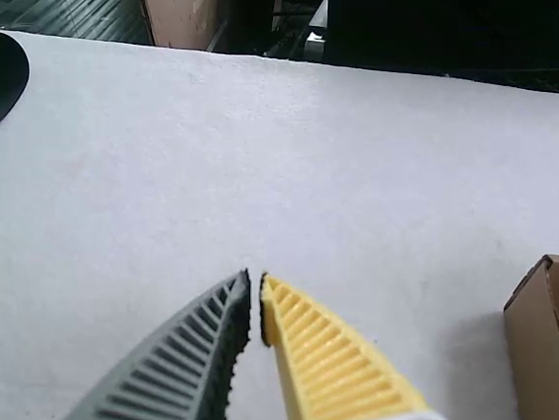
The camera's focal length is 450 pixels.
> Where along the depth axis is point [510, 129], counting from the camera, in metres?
Somewhere near 0.363 metres.
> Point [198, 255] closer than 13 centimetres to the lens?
no
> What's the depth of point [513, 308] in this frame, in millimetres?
About 231 millimetres from the camera.
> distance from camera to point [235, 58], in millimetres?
It's roughly 432 millimetres from the lens.
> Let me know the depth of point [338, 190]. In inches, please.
About 12.2 inches from the camera.
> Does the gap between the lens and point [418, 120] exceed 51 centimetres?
no
